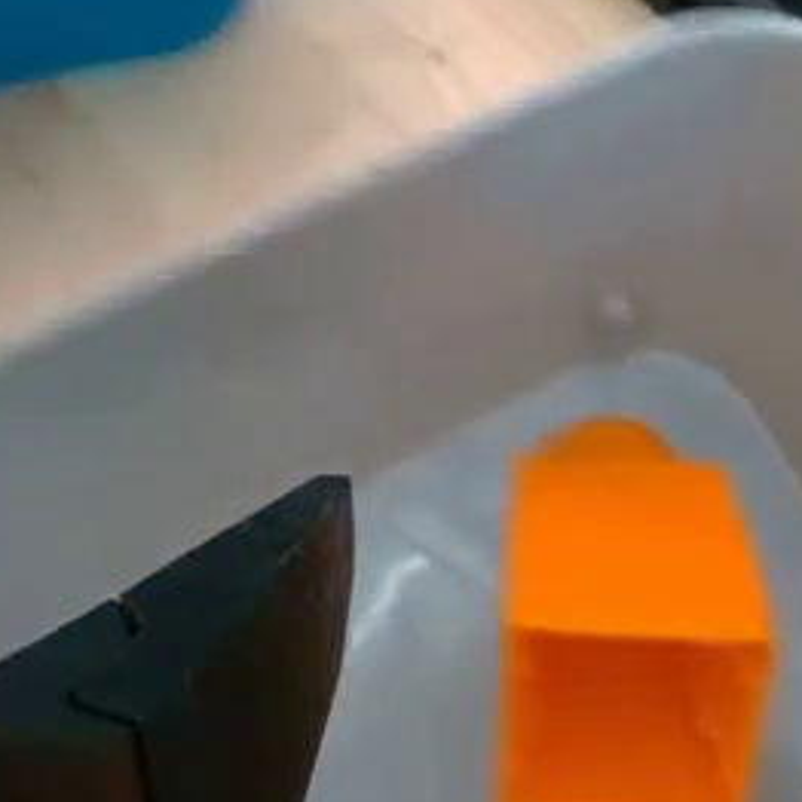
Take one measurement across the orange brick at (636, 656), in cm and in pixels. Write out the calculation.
Real span ≈ 3.0 cm
Endpoints: (508, 649), (773, 665)
Apparent span = √((773 − 508)² + (665 − 649)²) = 265 px
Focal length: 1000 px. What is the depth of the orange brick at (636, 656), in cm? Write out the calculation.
Depth = focal length × real span ÷ apparent span = 1000 × 3.0 ÷ 265 = 11.3 cm
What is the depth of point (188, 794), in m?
0.065
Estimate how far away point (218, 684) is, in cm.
6.9
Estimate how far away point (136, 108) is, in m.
0.209
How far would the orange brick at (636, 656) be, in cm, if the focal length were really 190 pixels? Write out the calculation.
Depth = focal length × real span ÷ apparent span = 190 × 3.0 ÷ 265 = 2.2 cm
